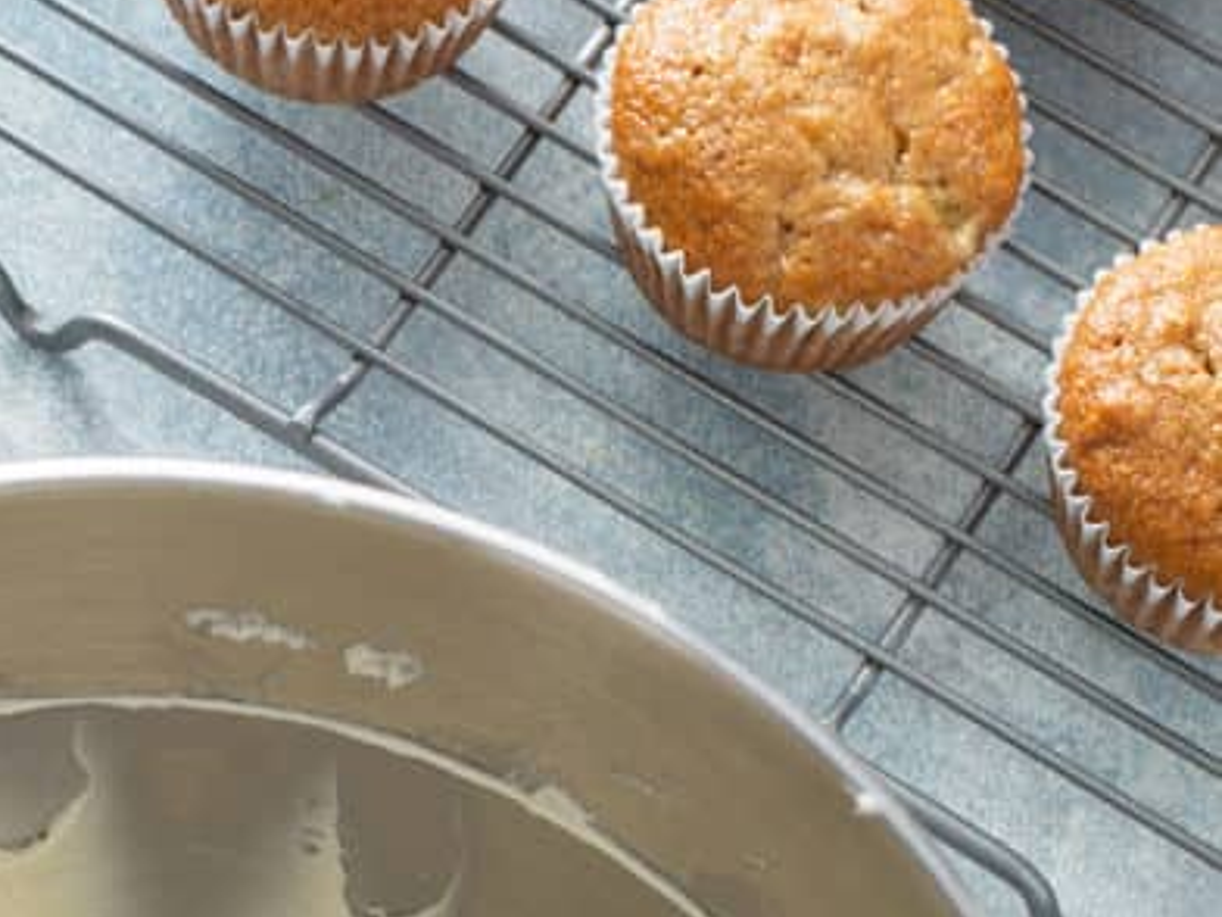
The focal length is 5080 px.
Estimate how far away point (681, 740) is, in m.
0.609
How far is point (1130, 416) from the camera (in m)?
0.758
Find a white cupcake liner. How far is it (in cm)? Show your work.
Position in the image: (762, 313)
Edges: (621, 254), (961, 288)
Size in pixels = √((961 - 621)² + (288 - 254)²) = 342 px
Physical size ≈ 5.3 cm
Depth = focal length × physical size / size in pixels = 5080 × 5.3 / 342 = 78.7 cm
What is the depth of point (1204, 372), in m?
0.759
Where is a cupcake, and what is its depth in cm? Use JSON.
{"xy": [808, 148], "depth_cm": 77.0}
